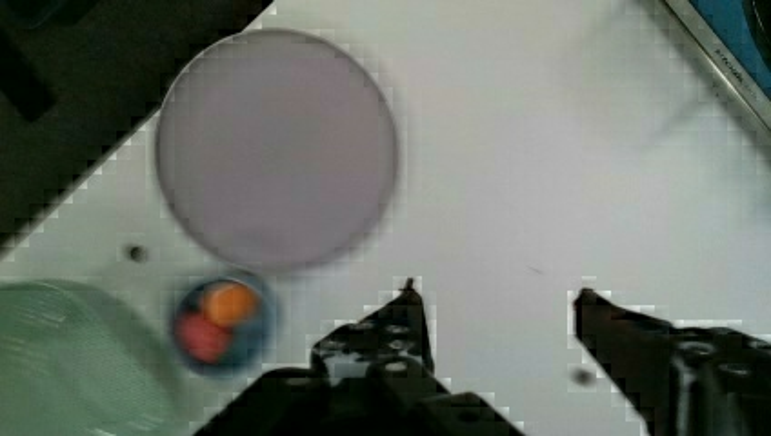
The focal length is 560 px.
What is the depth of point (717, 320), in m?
0.566
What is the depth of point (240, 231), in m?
0.538
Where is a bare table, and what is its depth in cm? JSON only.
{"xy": [544, 164], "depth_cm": 56.1}
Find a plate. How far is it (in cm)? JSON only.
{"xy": [277, 149], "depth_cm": 53.6}
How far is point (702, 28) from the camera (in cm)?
55.9
